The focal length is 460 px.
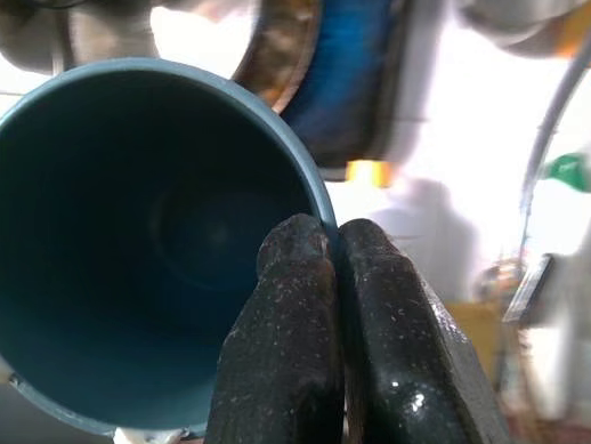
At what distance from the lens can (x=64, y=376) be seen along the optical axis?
0.373 feet

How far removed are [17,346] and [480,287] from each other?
46.3cm

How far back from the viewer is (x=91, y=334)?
0.432 feet

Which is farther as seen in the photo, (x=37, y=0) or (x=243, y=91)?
(x=37, y=0)

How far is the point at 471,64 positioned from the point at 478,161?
0.328ft

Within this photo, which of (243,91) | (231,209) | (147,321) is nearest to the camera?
(243,91)

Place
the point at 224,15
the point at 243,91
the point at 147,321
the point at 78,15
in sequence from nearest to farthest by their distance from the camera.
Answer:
the point at 243,91
the point at 147,321
the point at 224,15
the point at 78,15

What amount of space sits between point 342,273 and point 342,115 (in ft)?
1.230

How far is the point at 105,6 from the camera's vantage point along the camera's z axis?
0.439 m

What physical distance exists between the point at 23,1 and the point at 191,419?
1.596ft

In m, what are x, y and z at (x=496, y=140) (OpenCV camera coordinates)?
(0.209, -0.084, 0.472)

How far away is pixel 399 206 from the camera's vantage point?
414mm

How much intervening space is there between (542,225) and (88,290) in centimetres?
41.9

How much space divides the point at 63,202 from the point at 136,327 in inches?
1.79

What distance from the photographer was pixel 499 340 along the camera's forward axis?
0.470 m

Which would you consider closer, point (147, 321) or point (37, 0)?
point (147, 321)

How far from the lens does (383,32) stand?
42.4 cm

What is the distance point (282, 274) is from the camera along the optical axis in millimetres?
70

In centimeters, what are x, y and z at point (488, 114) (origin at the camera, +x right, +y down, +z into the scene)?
(20.0, -11.1, 47.0)

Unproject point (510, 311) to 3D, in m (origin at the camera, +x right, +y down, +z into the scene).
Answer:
(0.198, 0.082, 0.424)

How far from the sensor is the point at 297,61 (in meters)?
0.415

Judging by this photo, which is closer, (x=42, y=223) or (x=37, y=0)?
(x=42, y=223)

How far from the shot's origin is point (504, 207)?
47.6 cm
